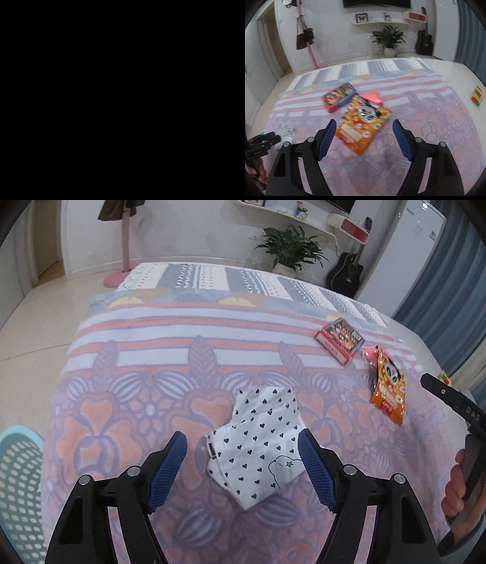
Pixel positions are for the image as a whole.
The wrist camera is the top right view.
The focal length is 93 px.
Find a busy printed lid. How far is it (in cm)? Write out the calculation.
Pixel: (338, 98)
Opposite edges: (324, 101), (352, 87)
Size in pixels = sqrt((352 - 324)**2 + (101 - 87)**2) = 31 px
True size ~ 8.6 cm
Distance from the camera = focal length * true size / size in pixels = 93 * 8.6 / 31 = 25.8 cm
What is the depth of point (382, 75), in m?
0.316
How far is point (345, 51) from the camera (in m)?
1.463
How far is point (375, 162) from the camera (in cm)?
13.7
